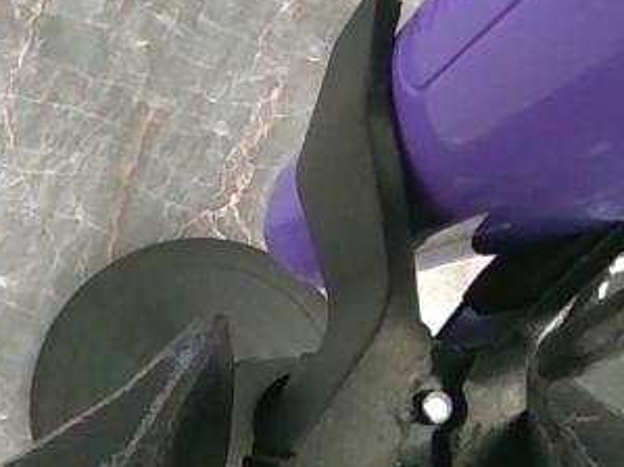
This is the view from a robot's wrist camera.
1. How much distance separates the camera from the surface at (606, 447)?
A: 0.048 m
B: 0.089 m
B: 0.089 m
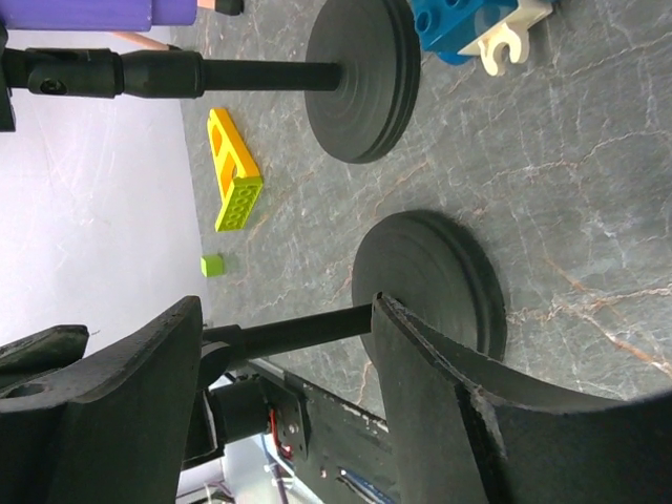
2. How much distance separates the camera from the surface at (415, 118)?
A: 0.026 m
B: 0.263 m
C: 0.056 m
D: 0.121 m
B: 0.263 m
